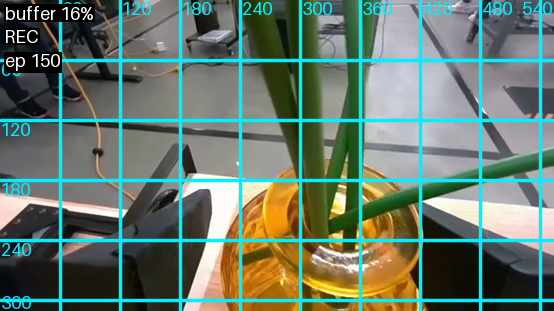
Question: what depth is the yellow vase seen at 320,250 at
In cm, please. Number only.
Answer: 8

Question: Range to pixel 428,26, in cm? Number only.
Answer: 334

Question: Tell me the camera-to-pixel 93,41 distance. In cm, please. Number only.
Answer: 250

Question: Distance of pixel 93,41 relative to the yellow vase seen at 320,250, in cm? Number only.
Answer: 313

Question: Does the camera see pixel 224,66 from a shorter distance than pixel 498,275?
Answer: No.

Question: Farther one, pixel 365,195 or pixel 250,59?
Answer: pixel 250,59

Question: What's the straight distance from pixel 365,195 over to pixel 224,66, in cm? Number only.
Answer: 286

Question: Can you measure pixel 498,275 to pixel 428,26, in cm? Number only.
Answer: 405

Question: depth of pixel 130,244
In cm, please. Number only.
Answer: 6

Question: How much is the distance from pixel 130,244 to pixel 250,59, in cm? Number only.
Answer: 298

